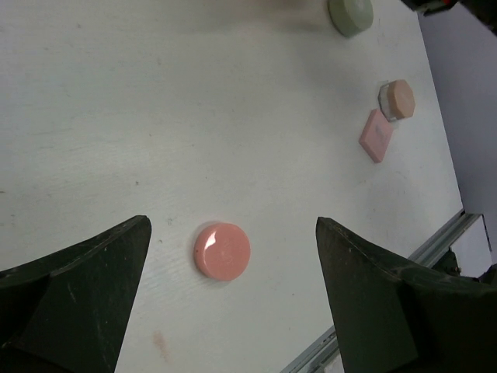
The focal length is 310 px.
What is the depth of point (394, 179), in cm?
51.2
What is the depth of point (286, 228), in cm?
36.2
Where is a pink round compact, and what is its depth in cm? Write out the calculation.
Location: (221, 254)
Opposite edges: (222, 223), (222, 280)
Size in pixels = 280 - 223 = 57 px
True size ≈ 5.4 cm
Distance = focal length * true size / size in pixels = 310 * 5.4 / 57 = 29.4 cm
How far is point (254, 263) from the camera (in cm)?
33.0
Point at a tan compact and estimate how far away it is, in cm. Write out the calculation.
Location: (396, 97)
Opposite edges: (391, 81), (401, 118)
Size in pixels = sqrt((401 - 391)^2 + (118 - 81)^2) = 38 px
True size ≈ 6.2 cm
Distance = focal length * true size / size in pixels = 310 * 6.2 / 38 = 50.6 cm
